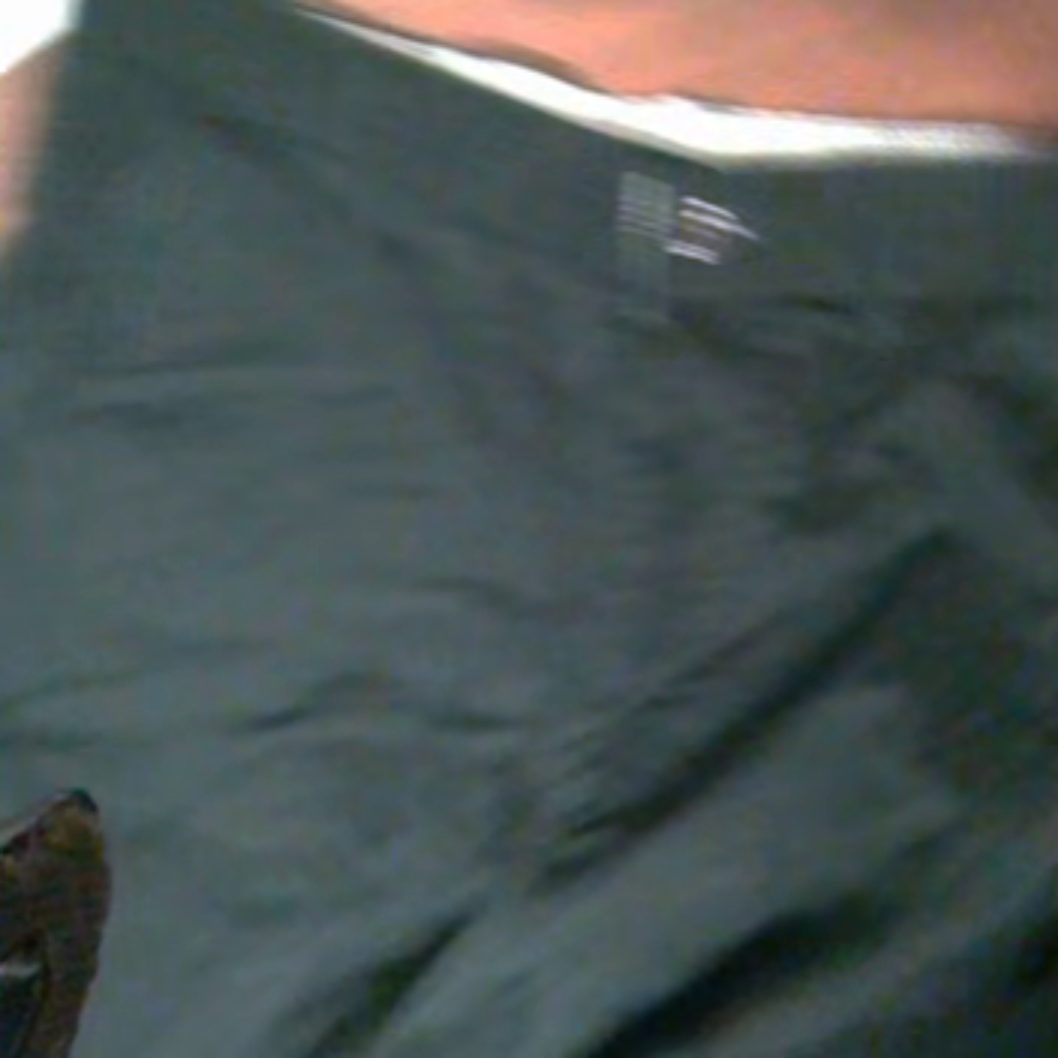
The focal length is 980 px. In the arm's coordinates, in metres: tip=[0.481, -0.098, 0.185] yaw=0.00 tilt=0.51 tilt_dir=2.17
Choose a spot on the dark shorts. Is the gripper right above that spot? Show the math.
Dark shorts: pixel (587, 527)
Going straight down, the gripper lands at: (788, 622)
Error right in the picture ~ -0.062 m
Error up in the picture ~ 0.028 m
Picture right, in the arm's axes = (cos(yaw), sin(yaw)) = (cos(0.00), sin(0.00)) = (1.000, 0.000)
Picture up, in the arm's axes = (-sin(yaw), cos(yaw)) = (0.000, 1.000)
Move = error right * picture right + error up * picture up = -0.062 * (1.000, 0.000) + 0.028 * (0.000, 1.000) = (-0.062, 0.028) m
New position = tip + move = (0.481, -0.098) + (-0.062, 0.028) = (0.419, -0.070) m
Distance to move = sqrt((-0.062)**2 + 0.028**2) = 0.068 m
Lined up (within 0.02 m)? 0.068 >= 0.02, so no
